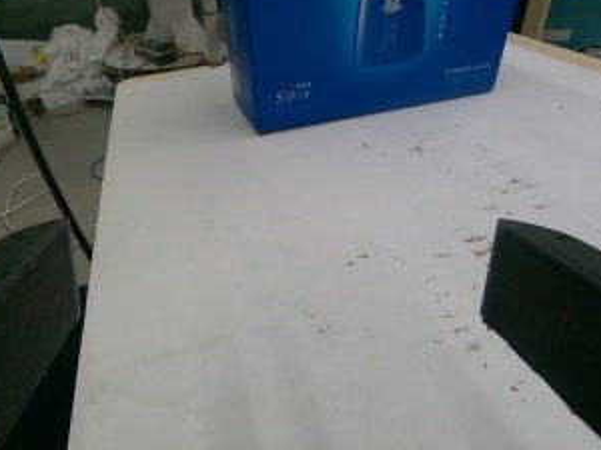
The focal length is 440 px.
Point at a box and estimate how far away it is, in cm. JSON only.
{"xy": [355, 43], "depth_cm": 37.3}
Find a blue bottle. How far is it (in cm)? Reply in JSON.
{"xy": [393, 3], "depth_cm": 36.1}
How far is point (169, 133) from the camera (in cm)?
43.2
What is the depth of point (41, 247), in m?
0.078
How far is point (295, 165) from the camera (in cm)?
35.3
